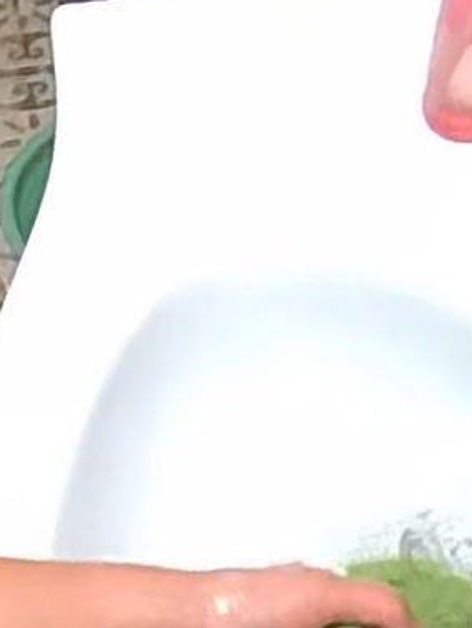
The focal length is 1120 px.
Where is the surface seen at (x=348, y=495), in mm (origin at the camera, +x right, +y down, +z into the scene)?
(65, 105, 647)

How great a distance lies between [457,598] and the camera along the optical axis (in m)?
0.49

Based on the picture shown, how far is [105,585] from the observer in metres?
0.44

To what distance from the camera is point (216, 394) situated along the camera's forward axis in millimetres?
651

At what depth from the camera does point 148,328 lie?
65.2 cm

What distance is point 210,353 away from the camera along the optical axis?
25.94 inches

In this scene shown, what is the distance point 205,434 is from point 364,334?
0.390 feet

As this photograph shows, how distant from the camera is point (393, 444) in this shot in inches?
26.10

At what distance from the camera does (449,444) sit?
666 mm

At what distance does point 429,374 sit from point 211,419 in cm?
13.8

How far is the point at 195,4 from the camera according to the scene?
74.5 cm

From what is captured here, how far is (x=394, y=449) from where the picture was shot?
26.06 inches

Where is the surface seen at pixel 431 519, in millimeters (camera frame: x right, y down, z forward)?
(113, 119, 648)

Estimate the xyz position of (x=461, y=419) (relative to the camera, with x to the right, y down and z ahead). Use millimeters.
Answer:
(135, 63, 674)
